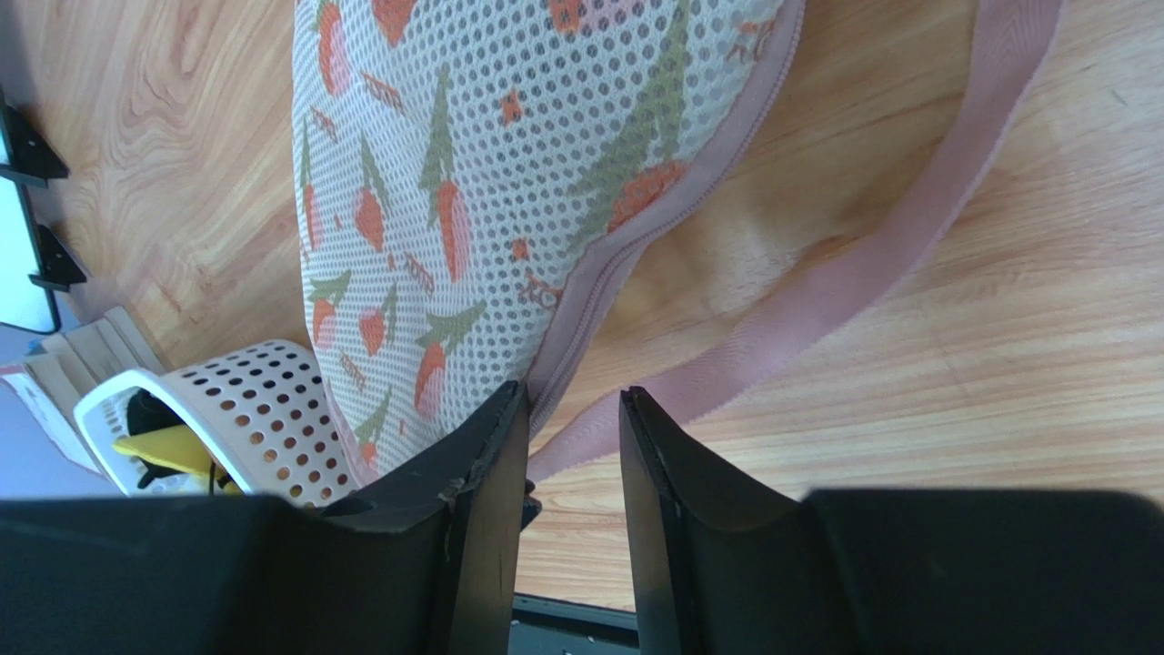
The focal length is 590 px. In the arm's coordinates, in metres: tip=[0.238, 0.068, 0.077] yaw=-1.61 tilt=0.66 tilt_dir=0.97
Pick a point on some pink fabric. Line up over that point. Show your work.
Pink fabric: at (814, 303)
Going straight down, the gripper lands at: (580, 384)
Error right in the image: about 0.042 m
Error up in the image: about 0.008 m
Image right, in the arm's axes = (cos(yaw), sin(yaw)) = (cos(-1.61), sin(-1.61)) = (-0.039, -0.999)
Image up, in the arm's axes = (-sin(yaw), cos(yaw)) = (0.999, -0.039)
Move = error right * image right + error up * image up = 0.042 * (-0.039, -0.999) + 0.008 * (0.999, -0.039) = (0.006, -0.042) m
Goal = tip + move = (0.238, 0.068) + (0.006, -0.042) = (0.244, 0.026) m
Distance to move = sqrt(0.006^2 + (-0.042)^2) = 0.042 m
Lined up before the move (within 0.02 m)? 0.042 >= 0.02, so no
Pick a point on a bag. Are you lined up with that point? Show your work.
Bag: at (523, 130)
Going straight down, the gripper lands at: (580, 384)
Error right in the image: about -0.012 m
Error up in the image: about 0.064 m
Image right, in the arm's axes = (cos(yaw), sin(yaw)) = (cos(-1.61), sin(-1.61)) = (-0.039, -0.999)
Image up, in the arm's axes = (-sin(yaw), cos(yaw)) = (0.999, -0.039)
Move = error right * image right + error up * image up = -0.012 * (-0.039, -0.999) + 0.064 * (0.999, -0.039) = (0.064, 0.009) m
Goal = tip + move = (0.238, 0.068) + (0.064, 0.009) = (0.302, 0.077) m
Distance to move = sqrt(0.064^2 + 0.009^2) = 0.065 m
Lined up (within 0.02 m)? 0.065 >= 0.02, so no
